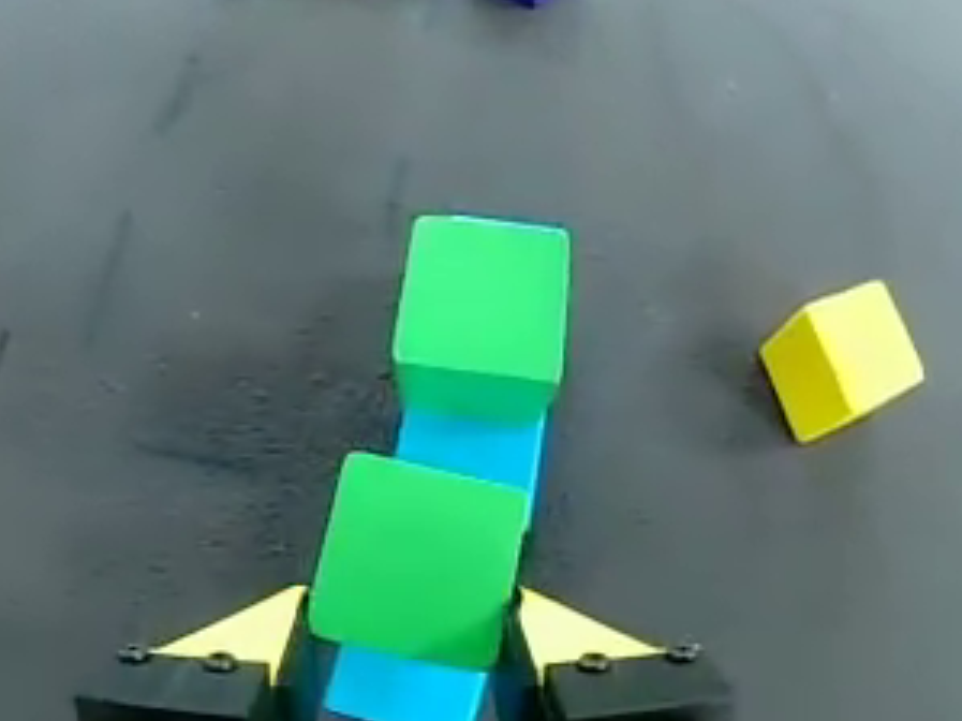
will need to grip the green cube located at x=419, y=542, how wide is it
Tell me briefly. 1.2 inches or so.
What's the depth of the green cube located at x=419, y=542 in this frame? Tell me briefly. Somewhere near 4.1 inches.
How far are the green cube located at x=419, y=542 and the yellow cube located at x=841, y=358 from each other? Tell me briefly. Looks like 4.6 inches.
